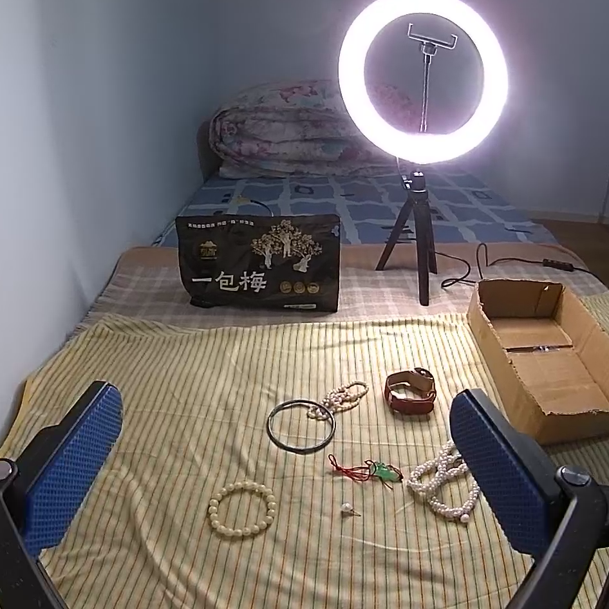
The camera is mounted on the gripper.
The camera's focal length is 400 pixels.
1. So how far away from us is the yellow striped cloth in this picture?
23.8 centimeters
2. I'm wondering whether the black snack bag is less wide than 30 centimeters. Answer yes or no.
yes
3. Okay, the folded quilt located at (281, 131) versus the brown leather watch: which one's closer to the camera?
the brown leather watch
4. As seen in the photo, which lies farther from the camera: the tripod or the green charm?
the tripod
